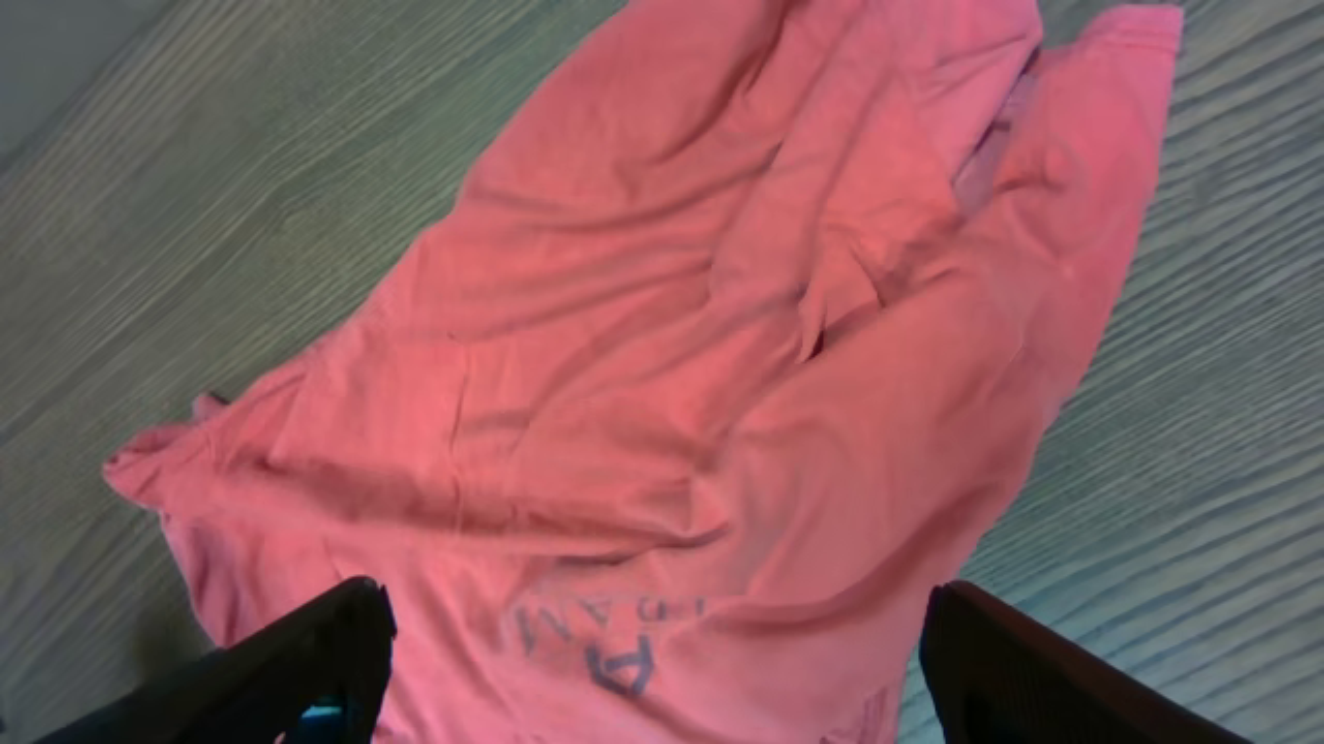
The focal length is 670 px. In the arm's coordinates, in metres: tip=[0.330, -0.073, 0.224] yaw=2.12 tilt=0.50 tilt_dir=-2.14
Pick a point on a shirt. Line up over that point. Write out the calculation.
Shirt: at (683, 373)
Where the gripper would land: (770, 454)
Gap right in the picture ≈ -0.044 m
Gap up in the picture ≈ 0.037 m
Picture right, in the arm's axes = (cos(yaw), sin(yaw)) = (cos(2.12), sin(2.12)) = (-0.522, 0.853)
Picture up, in the arm's axes = (-sin(yaw), cos(yaw)) = (-0.853, -0.522)
Move = gap right × picture right + gap up × picture up = -0.044 × (-0.522, 0.853) + 0.037 × (-0.853, -0.522) = (-0.009, -0.057) m
New position = tip + move = (0.330, -0.073) + (-0.009, -0.057) = (0.321, -0.130) m
Distance to move = √((-0.009)² + (-0.057)²) = 0.058 m
Lined up already (within 0.02 m)? 0.058 ≥ 0.02, so no
